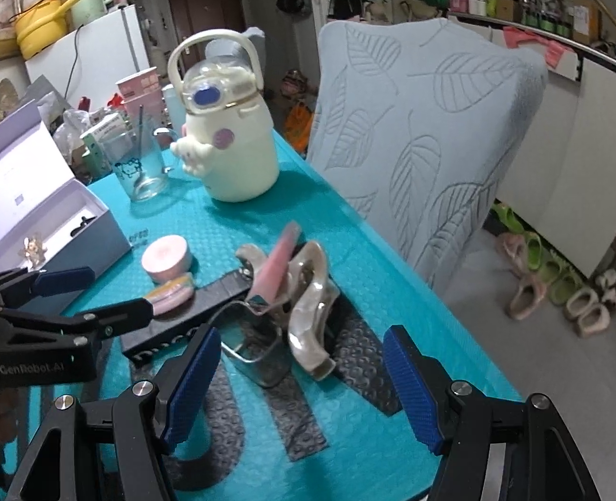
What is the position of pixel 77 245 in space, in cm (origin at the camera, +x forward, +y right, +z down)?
(24.3, -24.7, -0.6)

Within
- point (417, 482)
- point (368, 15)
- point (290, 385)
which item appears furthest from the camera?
point (368, 15)

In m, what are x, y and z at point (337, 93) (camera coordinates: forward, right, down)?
(0.472, 0.053, -0.283)

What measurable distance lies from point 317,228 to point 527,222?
57.07 inches

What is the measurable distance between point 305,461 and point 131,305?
0.446 feet

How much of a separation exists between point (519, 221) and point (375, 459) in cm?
159.1

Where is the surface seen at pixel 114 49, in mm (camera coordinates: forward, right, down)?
(735, -735, -769)

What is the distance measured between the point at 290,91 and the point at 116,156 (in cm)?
235.1

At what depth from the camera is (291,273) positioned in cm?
20.6

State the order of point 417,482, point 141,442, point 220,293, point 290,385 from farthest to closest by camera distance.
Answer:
1. point 220,293
2. point 290,385
3. point 417,482
4. point 141,442

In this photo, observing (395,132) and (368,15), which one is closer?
(395,132)

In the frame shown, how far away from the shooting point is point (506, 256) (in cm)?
113.0

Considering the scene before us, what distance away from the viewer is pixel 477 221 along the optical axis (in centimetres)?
28.3

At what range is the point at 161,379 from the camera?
0.075 metres

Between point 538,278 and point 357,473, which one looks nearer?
point 357,473

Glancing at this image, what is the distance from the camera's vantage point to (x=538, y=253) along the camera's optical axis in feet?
3.552

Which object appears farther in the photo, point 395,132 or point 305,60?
point 305,60

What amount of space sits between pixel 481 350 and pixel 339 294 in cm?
11.6

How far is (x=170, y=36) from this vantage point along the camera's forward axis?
2640mm

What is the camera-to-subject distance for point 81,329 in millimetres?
106

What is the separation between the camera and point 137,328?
0.488 feet

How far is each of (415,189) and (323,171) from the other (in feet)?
0.735

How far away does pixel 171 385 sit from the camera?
73 mm
